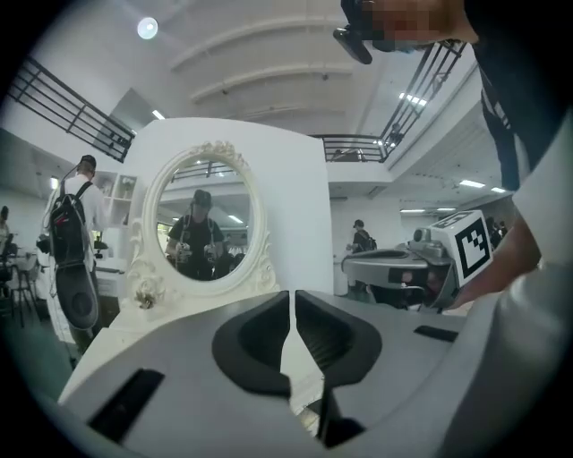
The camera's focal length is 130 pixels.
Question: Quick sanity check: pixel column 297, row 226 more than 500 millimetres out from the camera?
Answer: Yep.

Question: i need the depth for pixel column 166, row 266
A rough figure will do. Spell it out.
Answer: Three hundred eighty-five millimetres.

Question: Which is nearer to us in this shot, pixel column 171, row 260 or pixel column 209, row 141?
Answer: Pixel column 171, row 260.

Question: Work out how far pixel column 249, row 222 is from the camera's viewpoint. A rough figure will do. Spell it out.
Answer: Seven hundred millimetres.

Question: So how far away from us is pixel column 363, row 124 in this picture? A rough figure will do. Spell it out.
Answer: Three thousand six hundred eight millimetres.

